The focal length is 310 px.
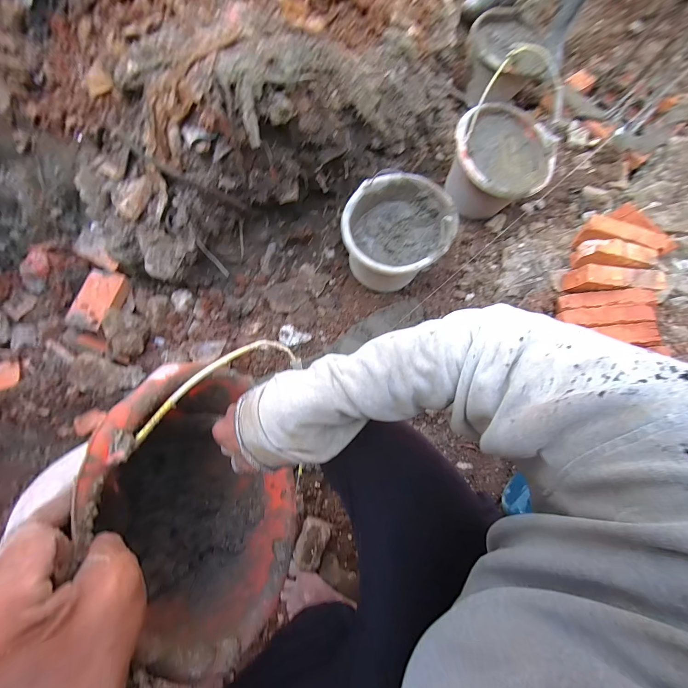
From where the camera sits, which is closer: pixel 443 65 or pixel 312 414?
pixel 312 414

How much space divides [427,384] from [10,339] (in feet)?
3.707

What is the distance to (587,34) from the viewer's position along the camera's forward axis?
1.265 m

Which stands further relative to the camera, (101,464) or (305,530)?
(305,530)

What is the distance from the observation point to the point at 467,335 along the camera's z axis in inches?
10.72

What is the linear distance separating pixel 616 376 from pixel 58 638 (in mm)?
340

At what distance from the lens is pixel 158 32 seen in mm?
661

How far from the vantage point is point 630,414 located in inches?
6.58

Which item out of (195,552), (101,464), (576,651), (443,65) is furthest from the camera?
(443,65)

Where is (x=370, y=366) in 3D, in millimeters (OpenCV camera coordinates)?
(25, 21, 285)

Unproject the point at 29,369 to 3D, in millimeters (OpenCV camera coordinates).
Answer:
(-756, 61, 735)

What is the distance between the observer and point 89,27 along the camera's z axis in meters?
0.727

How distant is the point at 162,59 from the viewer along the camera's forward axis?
2.051 feet

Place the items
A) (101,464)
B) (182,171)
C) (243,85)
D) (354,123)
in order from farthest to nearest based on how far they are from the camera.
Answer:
(354,123) > (182,171) > (243,85) > (101,464)

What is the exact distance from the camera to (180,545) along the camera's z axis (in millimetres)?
394

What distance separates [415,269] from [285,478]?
493 millimetres

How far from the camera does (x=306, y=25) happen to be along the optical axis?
67.1cm

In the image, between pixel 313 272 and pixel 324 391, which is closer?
pixel 324 391

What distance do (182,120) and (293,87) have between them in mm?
230

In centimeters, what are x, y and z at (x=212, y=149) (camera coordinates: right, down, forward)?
(-27.1, -40.0, 62.9)

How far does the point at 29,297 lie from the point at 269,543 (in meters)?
1.044

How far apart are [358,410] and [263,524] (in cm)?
25.5

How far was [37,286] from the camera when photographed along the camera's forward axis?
2.913ft
